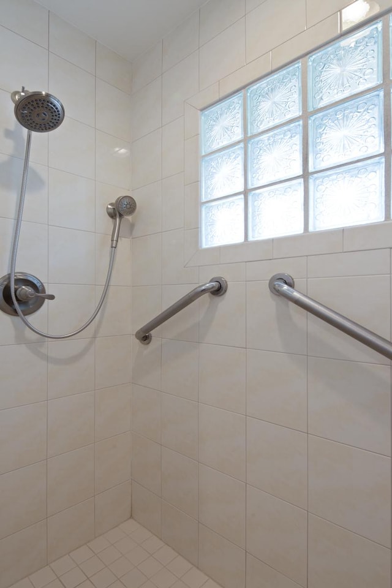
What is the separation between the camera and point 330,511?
861 mm

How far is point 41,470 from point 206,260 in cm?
102

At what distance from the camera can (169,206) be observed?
1.30 metres

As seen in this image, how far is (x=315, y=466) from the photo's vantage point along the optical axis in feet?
2.92

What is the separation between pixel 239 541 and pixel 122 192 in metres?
1.46

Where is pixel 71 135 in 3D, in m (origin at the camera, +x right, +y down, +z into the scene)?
(-0.51, -0.66, 1.29)

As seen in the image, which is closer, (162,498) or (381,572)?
(381,572)

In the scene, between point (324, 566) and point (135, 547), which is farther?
point (135, 547)

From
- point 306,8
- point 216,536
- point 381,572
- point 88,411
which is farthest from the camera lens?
point 88,411

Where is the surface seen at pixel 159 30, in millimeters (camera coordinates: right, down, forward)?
(-154, -1113, 1317)

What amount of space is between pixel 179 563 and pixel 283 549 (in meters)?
0.49

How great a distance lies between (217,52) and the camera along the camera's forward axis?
1.15m

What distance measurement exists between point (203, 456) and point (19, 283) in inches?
36.6

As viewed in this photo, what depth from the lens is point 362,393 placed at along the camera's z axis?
812 millimetres

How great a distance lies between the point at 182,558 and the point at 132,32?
2.17 m

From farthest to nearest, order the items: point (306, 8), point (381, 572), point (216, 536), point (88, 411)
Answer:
point (88, 411), point (216, 536), point (306, 8), point (381, 572)

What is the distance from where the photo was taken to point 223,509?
3.62 feet

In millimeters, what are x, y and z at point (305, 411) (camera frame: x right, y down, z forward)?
(320, 344, 912)

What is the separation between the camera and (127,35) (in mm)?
1340

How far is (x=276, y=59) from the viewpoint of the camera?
0.99 meters

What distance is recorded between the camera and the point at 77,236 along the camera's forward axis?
1.31 metres

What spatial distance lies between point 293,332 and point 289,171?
0.51 meters

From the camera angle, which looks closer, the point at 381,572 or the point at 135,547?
the point at 381,572
